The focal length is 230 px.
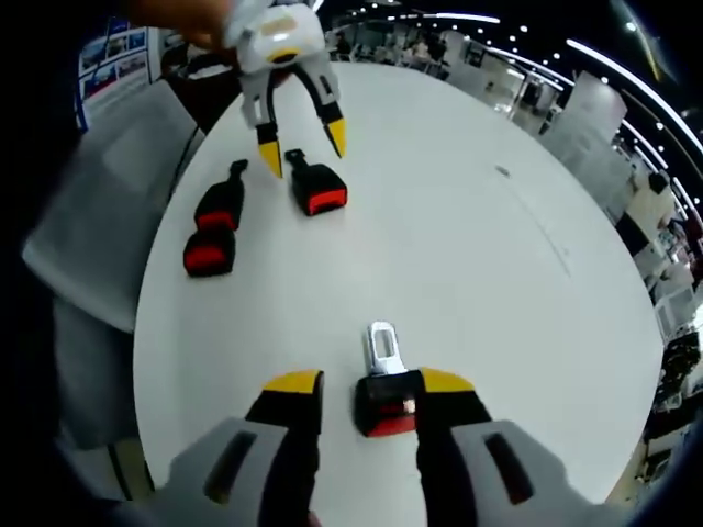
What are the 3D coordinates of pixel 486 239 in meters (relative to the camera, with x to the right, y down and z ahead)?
(0.164, -0.037, 0.267)

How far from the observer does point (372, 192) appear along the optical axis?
0.289m

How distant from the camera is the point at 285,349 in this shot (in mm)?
173

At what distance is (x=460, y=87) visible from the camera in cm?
131.8

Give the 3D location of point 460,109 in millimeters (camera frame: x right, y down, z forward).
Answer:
(380, -598, 658)

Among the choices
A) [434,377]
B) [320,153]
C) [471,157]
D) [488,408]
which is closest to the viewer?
[434,377]

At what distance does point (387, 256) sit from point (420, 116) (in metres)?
0.490

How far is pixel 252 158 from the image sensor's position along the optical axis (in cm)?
31.7

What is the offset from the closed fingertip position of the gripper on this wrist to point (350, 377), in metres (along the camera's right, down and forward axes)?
(-0.010, 0.023, 0.042)

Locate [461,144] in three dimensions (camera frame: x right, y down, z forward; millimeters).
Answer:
(234, -283, 438)

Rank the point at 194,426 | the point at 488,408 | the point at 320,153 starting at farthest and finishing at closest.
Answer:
1. the point at 320,153
2. the point at 488,408
3. the point at 194,426

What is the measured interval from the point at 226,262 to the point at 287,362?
10.6 cm

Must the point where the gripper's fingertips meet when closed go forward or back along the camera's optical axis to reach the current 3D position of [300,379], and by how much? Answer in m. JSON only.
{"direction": "back", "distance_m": 0.033}

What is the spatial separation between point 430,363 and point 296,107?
61.8 centimetres

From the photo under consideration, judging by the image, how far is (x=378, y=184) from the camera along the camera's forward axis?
0.983 ft

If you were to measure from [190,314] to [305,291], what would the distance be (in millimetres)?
118

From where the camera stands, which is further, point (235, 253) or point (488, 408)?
point (235, 253)

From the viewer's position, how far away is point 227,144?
13.68 inches

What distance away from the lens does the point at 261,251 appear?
22.1 centimetres

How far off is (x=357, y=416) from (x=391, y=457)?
0.045 meters

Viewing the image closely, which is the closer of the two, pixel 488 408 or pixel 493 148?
pixel 488 408

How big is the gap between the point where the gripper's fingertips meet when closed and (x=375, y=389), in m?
0.024

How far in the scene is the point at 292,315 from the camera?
0.190 m

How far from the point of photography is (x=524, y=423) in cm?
14.5

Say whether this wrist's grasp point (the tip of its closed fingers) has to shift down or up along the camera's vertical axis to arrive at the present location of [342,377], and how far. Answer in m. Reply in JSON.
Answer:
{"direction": "down", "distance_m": 0.023}

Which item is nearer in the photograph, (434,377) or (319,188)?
(434,377)

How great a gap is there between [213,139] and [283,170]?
0.798 ft
